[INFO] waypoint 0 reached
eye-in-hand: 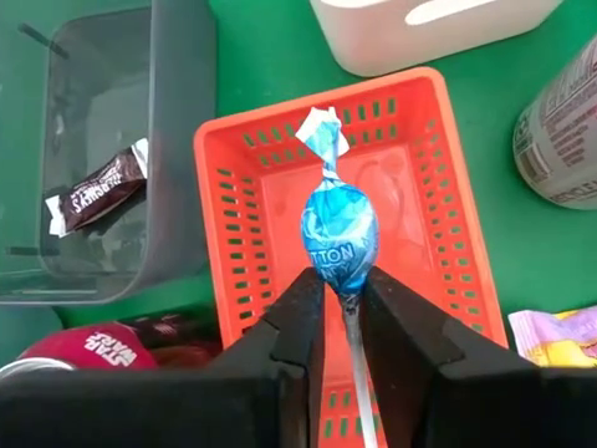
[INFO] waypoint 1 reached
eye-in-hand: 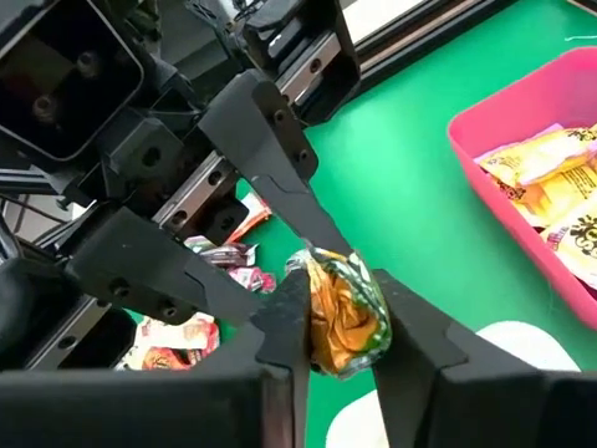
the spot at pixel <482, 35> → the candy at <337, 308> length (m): 0.477
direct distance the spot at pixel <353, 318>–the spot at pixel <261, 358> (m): 0.026
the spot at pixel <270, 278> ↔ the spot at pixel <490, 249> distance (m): 0.205
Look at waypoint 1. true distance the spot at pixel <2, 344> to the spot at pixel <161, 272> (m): 0.054
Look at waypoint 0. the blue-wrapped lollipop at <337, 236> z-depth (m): 0.095
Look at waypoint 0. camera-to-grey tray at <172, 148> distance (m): 0.181
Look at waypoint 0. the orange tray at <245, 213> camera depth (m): 0.214
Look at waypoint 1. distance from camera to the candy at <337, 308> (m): 0.082
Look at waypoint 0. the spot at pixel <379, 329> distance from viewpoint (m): 0.085
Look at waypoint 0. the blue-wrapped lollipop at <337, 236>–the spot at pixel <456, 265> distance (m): 0.109
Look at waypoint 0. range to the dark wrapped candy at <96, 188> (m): 0.238
